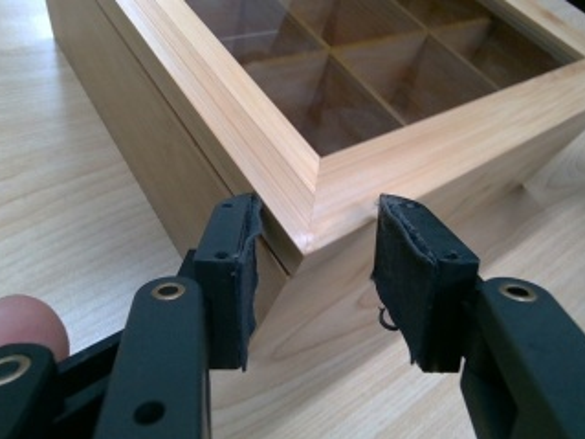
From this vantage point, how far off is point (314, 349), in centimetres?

17.3

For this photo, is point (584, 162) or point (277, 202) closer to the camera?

point (277, 202)

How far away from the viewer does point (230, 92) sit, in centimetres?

10.8

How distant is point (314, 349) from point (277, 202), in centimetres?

9.5

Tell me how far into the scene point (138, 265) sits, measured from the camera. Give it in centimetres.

17.3

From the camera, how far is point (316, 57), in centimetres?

17.5

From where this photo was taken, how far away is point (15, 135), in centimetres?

19.3

